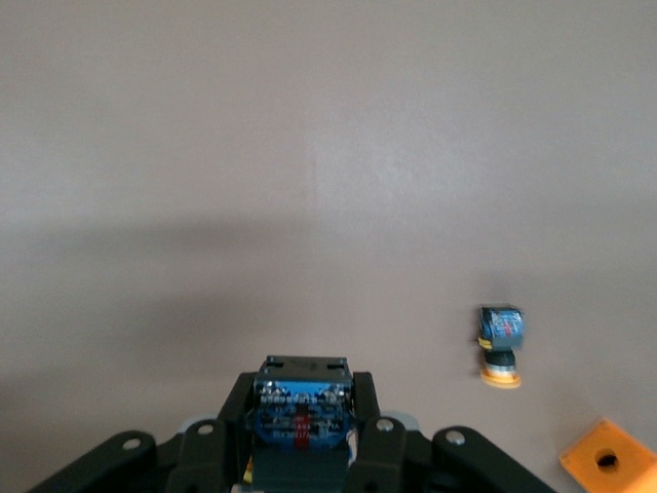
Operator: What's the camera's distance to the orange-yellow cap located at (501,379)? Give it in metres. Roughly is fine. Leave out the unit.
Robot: 0.40
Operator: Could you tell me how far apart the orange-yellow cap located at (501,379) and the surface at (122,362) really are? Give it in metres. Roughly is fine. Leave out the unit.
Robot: 0.38
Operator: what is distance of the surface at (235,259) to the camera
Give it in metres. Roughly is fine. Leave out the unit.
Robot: 0.39
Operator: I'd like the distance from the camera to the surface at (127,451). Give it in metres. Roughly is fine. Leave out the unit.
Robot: 0.10
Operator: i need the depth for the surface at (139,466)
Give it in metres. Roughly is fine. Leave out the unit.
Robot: 0.10
